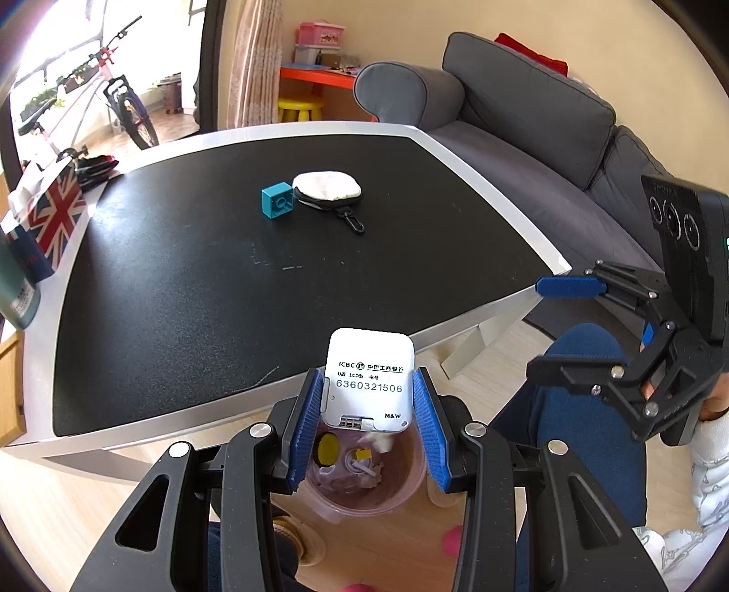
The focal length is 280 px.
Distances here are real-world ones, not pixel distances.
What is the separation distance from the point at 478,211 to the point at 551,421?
1.077 feet

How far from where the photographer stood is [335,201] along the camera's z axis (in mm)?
311

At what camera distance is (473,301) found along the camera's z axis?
0.283 metres

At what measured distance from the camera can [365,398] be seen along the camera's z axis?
0.117 metres

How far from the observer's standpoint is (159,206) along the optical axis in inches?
10.87

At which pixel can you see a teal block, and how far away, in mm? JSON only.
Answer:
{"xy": [277, 201], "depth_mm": 283}

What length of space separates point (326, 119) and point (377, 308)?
1.739 m

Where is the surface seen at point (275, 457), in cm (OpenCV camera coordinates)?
(-2.7, 4.4, 7.1)

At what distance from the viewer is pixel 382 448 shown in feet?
1.815

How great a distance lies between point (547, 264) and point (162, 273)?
0.512 m

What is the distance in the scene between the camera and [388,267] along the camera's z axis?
0.934 ft

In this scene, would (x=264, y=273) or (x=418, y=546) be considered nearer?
(x=264, y=273)

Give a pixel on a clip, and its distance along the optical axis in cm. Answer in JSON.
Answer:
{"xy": [352, 221], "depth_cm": 31.6}

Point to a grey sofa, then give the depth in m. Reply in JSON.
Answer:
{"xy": [524, 119], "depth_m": 0.812}

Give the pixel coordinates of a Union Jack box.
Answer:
[57,212]

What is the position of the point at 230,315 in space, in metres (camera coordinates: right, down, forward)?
(-0.115, 0.005, 0.215)

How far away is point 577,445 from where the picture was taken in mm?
212

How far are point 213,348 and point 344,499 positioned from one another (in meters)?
0.457

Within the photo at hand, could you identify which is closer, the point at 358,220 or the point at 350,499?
the point at 358,220

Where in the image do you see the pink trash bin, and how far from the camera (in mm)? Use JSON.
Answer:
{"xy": [365, 478], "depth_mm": 520}

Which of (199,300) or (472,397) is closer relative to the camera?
(199,300)

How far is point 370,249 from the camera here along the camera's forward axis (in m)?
0.296
